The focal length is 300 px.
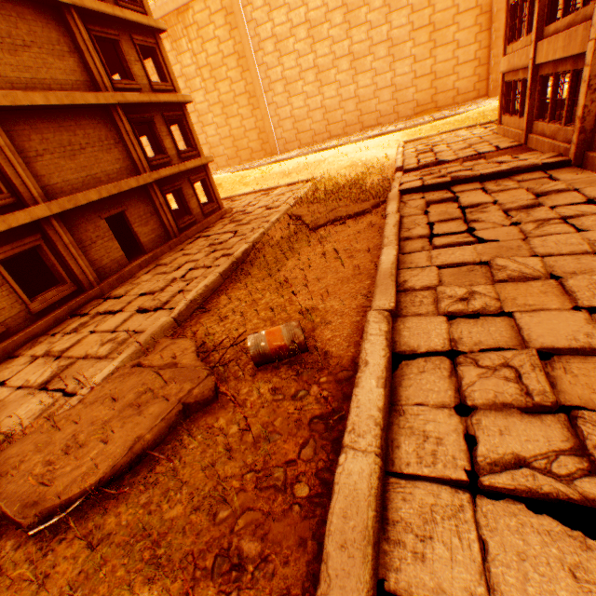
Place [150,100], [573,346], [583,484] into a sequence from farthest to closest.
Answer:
[150,100] > [573,346] > [583,484]

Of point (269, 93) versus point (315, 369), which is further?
point (269, 93)

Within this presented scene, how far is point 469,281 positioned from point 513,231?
228 cm

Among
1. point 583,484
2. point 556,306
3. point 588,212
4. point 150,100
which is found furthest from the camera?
point 150,100

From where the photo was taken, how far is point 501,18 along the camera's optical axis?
27594mm

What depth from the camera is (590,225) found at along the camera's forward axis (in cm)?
573

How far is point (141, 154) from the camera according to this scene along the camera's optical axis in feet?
43.6

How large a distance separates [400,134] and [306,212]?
57.0 ft

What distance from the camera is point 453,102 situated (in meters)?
32.0

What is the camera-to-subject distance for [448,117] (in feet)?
81.3

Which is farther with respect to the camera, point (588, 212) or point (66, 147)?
point (66, 147)

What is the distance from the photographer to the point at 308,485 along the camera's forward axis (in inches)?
115

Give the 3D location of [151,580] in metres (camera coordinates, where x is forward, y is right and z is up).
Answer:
(2.42, -1.19, -2.29)

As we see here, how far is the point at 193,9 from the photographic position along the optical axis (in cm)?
3431

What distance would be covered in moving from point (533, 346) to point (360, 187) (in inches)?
483

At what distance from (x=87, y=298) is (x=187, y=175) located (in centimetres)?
897

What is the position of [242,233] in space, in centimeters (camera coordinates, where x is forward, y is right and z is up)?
(1391, -259, 302)

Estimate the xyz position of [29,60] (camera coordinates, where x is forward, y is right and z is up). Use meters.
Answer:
(9.79, -8.83, 7.79)

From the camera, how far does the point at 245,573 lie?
7.71ft

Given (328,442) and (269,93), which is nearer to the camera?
(328,442)

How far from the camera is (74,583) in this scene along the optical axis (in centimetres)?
257

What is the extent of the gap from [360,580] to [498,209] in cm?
790

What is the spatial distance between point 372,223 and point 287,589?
9586mm
